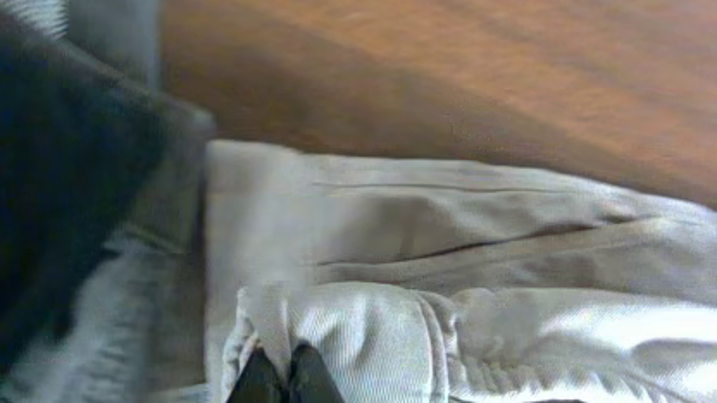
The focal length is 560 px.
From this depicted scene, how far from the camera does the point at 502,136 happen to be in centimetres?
25.6

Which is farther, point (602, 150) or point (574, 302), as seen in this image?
point (602, 150)

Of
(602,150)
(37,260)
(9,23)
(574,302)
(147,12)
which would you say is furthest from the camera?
(602,150)

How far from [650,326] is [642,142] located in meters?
0.094

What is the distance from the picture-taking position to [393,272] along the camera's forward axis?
0.713ft

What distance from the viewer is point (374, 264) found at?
0.705ft

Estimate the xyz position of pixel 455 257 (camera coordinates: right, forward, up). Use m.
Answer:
(0.037, 0.226, -0.022)

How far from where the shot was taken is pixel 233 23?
0.223m

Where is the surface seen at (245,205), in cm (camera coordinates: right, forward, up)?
(-4.1, 19.8, -0.2)

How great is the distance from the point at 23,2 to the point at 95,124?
66 millimetres

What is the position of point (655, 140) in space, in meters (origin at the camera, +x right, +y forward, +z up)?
(0.142, 0.287, 0.030)

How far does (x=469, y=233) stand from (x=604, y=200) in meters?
0.070

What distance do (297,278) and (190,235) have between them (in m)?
0.046

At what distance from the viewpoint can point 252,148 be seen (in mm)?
208

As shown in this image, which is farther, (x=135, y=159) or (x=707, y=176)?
(x=707, y=176)

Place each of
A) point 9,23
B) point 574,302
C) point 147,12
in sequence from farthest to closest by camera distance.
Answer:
point 574,302
point 147,12
point 9,23

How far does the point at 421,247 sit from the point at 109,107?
12.8 cm

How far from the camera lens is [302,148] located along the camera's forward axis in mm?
221

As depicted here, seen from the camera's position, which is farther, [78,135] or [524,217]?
[524,217]

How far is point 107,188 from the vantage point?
5.28 inches

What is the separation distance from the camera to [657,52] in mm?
301

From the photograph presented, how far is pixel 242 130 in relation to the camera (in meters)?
0.214
